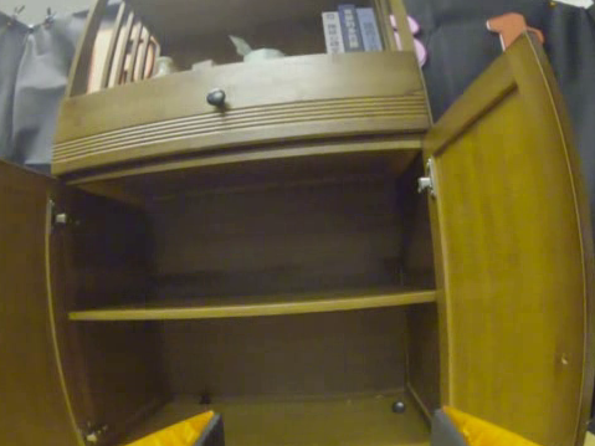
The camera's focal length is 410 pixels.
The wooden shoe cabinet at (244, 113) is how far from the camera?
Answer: 50.9 cm
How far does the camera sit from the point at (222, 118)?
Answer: 50.9 cm
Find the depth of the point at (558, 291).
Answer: 23.3 cm
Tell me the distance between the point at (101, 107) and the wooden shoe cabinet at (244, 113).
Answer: 22.4 cm
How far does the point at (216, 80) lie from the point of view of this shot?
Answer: 52.0 cm
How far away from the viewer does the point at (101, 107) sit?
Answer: 52.3 cm
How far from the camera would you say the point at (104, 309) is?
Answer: 53.3 cm
